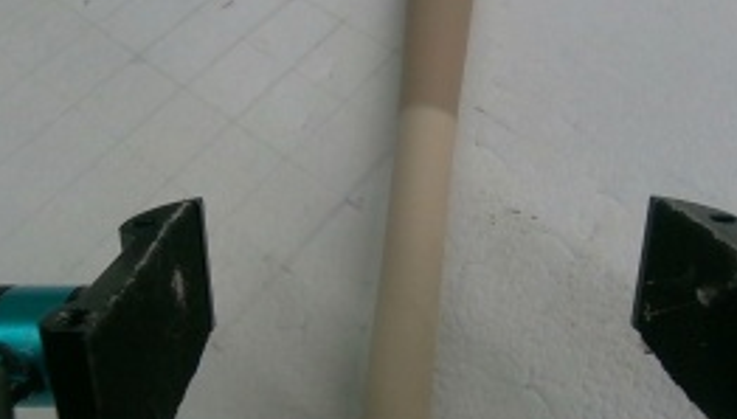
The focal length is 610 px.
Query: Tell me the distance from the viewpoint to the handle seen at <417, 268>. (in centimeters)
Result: 14.4 centimeters
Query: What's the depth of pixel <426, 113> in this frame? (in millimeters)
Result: 166 millimeters
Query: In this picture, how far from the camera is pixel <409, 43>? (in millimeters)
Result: 178 millimeters
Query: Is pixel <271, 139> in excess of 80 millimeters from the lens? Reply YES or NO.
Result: YES
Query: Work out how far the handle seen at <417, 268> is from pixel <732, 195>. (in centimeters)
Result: 8.4 centimeters
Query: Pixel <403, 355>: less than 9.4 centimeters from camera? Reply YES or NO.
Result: NO
